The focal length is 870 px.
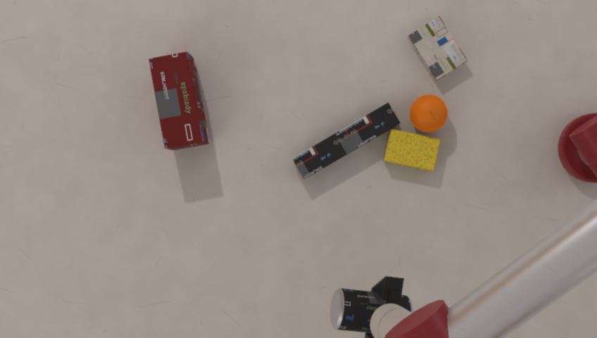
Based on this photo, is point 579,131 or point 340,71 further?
point 340,71

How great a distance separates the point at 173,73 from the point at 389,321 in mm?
576

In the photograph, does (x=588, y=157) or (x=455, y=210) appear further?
(x=455, y=210)

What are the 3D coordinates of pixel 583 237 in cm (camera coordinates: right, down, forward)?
(34.6, 8.3, 105.3)

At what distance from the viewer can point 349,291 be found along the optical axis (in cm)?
138.8

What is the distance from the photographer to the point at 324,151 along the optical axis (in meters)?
1.541

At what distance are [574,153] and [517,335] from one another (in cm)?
34.1

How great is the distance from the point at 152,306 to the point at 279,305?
0.759ft

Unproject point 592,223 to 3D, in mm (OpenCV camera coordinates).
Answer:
(356, 66, 1052)

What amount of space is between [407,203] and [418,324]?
1.646 feet

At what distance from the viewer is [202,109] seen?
61.60 inches

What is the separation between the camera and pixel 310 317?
5.165 ft

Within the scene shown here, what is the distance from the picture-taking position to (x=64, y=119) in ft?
5.227

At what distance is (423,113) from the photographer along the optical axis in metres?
1.513

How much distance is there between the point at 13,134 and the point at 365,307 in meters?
0.724

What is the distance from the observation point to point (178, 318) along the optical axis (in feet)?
5.189

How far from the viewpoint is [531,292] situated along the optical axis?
1069mm

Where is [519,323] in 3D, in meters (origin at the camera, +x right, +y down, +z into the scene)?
(0.278, 0.194, 1.089)

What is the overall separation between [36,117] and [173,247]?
0.347 meters

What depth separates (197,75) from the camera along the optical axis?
158.3 cm
